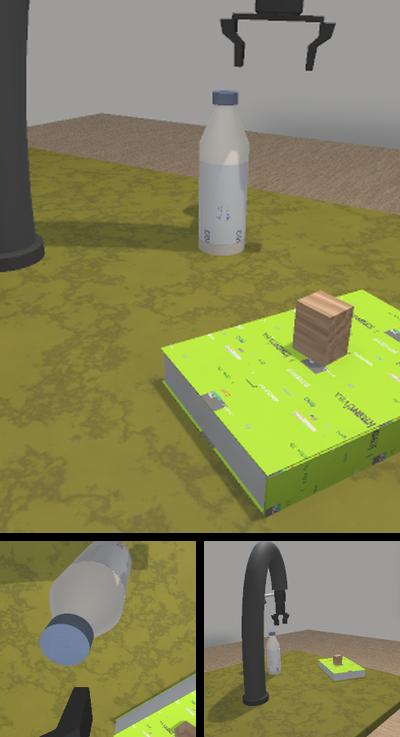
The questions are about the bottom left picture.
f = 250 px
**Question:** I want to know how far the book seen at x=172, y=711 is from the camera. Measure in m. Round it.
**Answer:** about 0.39 m

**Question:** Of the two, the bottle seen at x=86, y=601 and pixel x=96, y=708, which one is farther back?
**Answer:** pixel x=96, y=708

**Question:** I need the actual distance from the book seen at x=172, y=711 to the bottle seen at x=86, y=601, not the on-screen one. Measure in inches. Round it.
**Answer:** about 11 in

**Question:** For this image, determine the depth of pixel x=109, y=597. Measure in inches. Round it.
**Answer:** about 7 in

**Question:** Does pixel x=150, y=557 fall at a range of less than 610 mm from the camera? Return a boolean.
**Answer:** true

